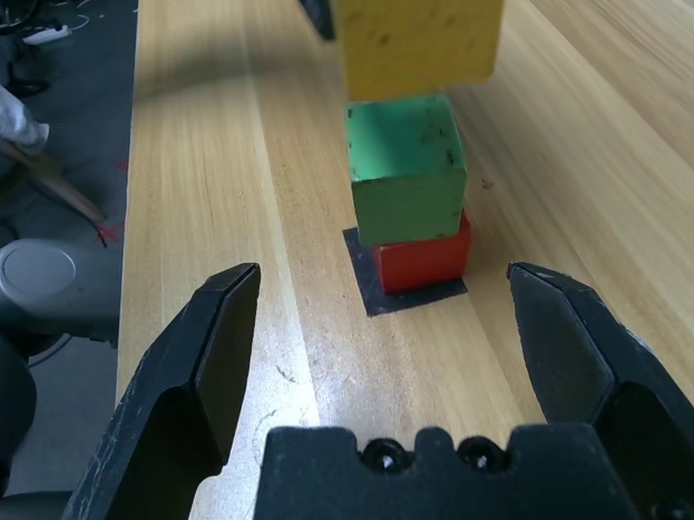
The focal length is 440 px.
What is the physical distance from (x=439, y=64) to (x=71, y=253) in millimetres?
433

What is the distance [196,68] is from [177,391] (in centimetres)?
31.9

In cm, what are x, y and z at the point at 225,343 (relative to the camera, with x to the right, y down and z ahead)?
(-2.6, 1.8, 9.5)

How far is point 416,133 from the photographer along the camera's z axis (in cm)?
15.8

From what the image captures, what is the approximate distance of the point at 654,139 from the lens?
0.245 meters

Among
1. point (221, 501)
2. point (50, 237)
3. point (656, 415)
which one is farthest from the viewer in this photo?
point (50, 237)

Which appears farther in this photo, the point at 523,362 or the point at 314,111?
the point at 314,111

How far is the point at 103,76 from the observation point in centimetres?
171.2

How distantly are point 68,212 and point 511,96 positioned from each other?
1.402m

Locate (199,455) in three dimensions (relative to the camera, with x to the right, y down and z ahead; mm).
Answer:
(-30, 40, 89)

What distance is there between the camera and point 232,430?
0.321ft

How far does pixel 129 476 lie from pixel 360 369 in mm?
133

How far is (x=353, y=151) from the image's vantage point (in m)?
0.156

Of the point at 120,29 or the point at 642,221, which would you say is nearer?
the point at 642,221

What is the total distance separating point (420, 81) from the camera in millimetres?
116

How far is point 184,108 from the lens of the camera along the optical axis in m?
0.308

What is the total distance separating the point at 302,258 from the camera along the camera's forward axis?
0.228 m

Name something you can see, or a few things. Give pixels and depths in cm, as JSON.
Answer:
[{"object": "green block", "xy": [406, 167], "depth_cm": 15.1}]
